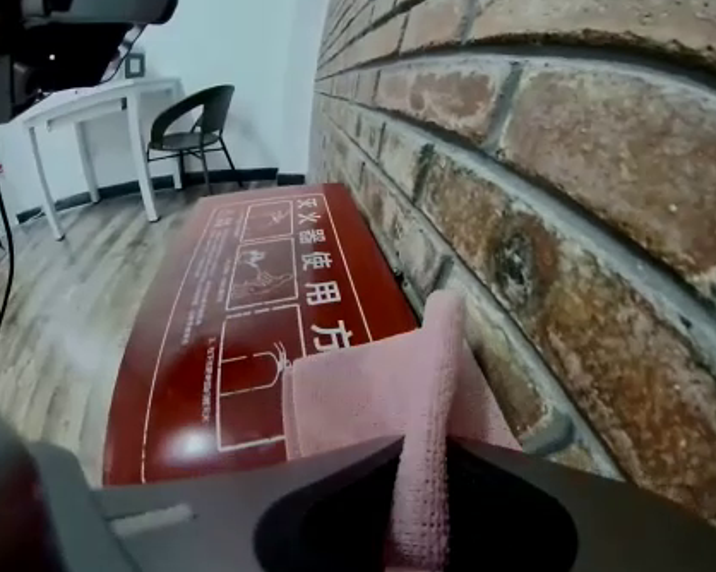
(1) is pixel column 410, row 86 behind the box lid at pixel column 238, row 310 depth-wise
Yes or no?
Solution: yes
